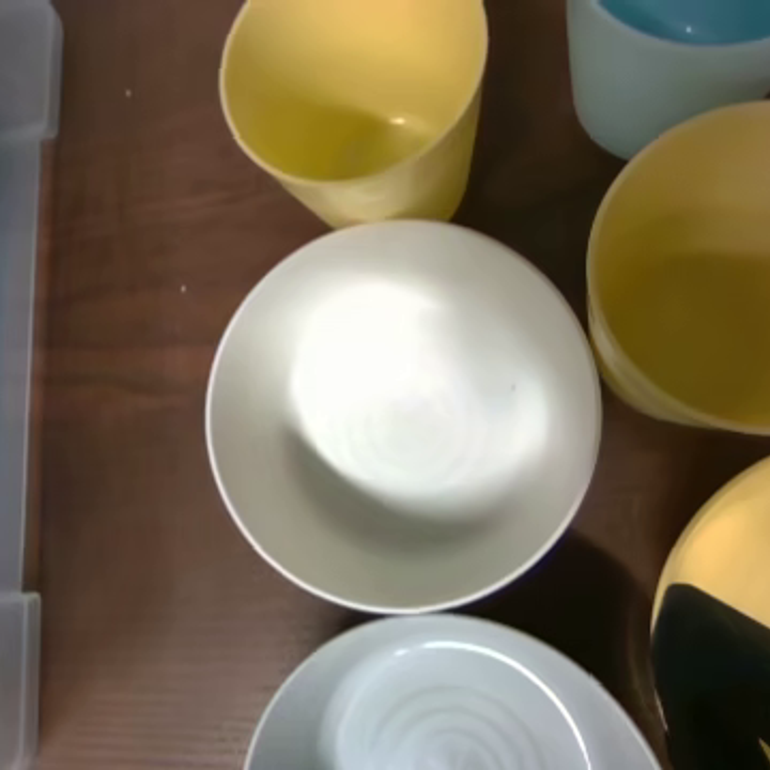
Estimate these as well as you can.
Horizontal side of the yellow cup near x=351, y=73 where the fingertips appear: left
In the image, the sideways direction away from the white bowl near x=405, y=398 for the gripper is left.
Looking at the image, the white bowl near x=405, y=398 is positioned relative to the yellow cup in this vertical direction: down.
